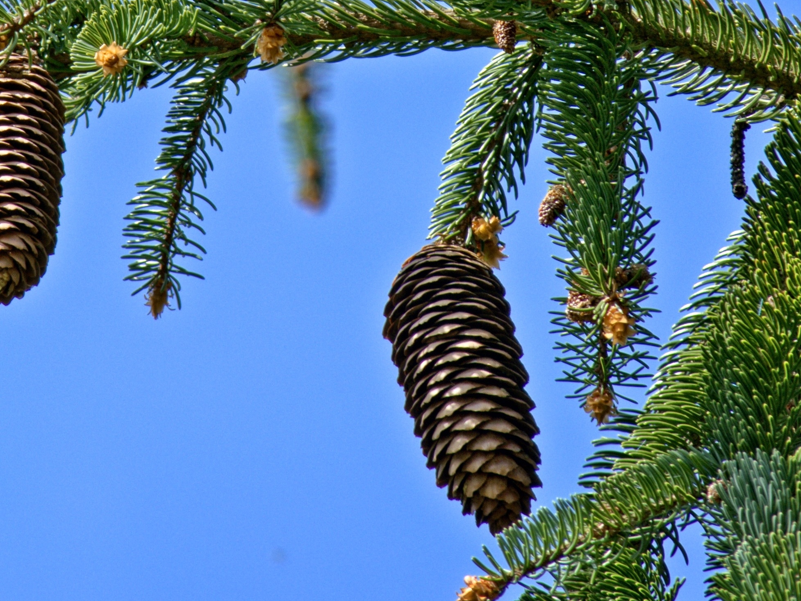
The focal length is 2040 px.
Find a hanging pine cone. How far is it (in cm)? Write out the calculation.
Position in the image: (464, 380)
Edge pixels: (427, 247), (504, 526)
Apparent span = sqrt((504 - 427)**2 + (526 - 247)**2) = 289 px
Real span ~ 11.5 cm
Depth = focal length * real span / apparent span = 2040 * 11.5 / 289 = 81.2 cm
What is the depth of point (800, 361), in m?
0.770
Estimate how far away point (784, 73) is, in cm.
89.9
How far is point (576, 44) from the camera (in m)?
0.853
